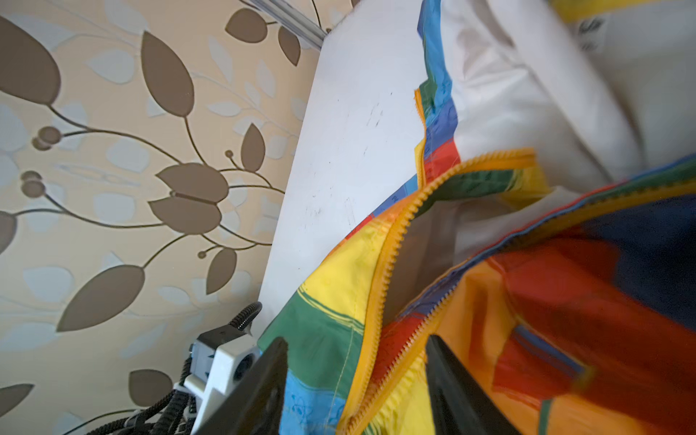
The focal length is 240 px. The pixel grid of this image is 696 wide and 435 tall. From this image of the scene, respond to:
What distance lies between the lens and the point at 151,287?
20.73 inches

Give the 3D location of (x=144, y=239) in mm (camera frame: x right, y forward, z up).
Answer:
(-447, 511, -54)

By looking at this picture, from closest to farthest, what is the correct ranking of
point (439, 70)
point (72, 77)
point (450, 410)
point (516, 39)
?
point (450, 410) < point (516, 39) < point (439, 70) < point (72, 77)

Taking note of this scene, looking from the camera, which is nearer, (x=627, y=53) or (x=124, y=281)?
(x=627, y=53)

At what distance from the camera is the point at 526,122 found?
0.156 metres

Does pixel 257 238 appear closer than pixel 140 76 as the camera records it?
No

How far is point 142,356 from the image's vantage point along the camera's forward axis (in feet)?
1.739

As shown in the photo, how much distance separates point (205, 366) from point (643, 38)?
0.350 m

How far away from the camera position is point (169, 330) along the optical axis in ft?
1.814

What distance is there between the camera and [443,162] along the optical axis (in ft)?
0.675

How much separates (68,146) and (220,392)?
631mm

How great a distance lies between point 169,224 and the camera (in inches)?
20.99

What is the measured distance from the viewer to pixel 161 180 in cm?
51.9

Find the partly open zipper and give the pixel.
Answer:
(392, 241)

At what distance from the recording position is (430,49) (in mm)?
208

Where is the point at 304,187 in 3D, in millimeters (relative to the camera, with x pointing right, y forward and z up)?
(-107, 503, 47)

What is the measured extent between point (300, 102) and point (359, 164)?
0.414 metres

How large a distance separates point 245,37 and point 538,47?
0.660 meters
